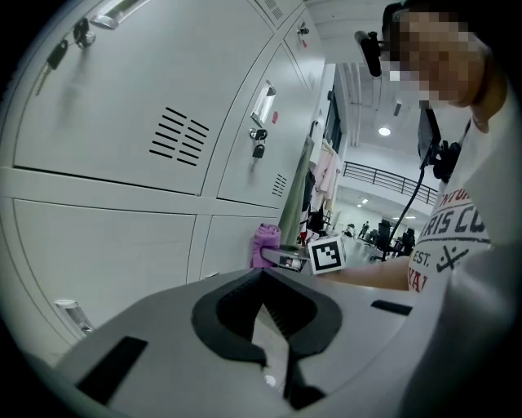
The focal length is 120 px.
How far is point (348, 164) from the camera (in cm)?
463.1
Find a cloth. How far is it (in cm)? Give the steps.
Location: (265, 242)
Endpoints: (252, 245), (277, 248)
Span in pixels = √((277 − 252)² + (248 − 245)²) = 25 px
Physical span ≈ 6.4 cm
Depth = focal length × physical span / span in pixels = 120 × 6.4 / 25 = 30.7 cm
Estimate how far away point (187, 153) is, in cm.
14.5
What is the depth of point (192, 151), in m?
0.15
